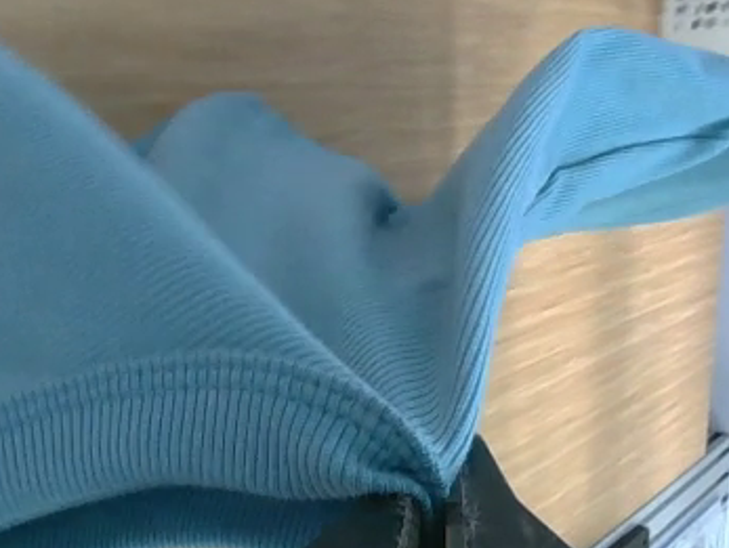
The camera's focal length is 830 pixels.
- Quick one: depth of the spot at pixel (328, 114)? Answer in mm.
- Around 410 millimeters.
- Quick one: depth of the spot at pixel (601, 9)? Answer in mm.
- Around 573 millimeters.
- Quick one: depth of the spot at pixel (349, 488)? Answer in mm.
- Around 112 millimeters.
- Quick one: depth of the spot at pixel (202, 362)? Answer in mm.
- Around 118 millimeters.
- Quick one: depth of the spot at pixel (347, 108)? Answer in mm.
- Around 418 millimeters.
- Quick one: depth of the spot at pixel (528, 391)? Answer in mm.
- Around 566 millimeters.
